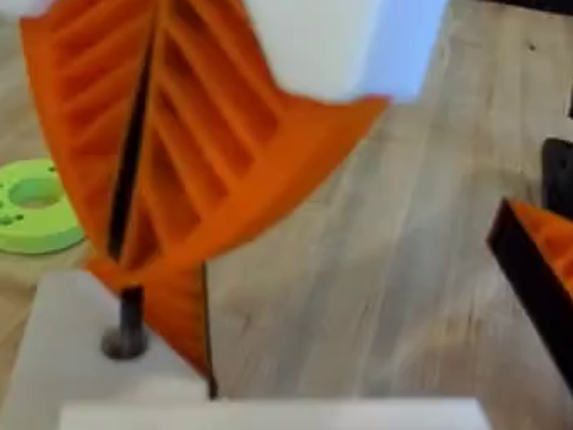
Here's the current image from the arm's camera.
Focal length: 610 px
**Question:** How far does the camera sit from the spot at pixel (x=363, y=331)? Reply in plain English.
**Answer:** Somewhere near 15.2 in.

**Question:** How far does the camera sit from the spot at pixel (x=524, y=366)? Reply in plain English.
**Answer:** Somewhere near 15.2 in.

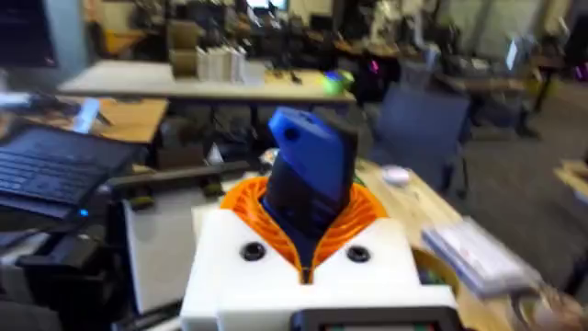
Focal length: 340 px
**Question:** How far does the camera sit from the spot at pixel (x=565, y=52)? Reply in plain English.
**Answer:** Somewhere near 177.5 in.

**Question:** How far does the camera sit from the spot at pixel (x=431, y=62)? Reply in plain English.
**Answer:** Somewhere near 142.5 in.

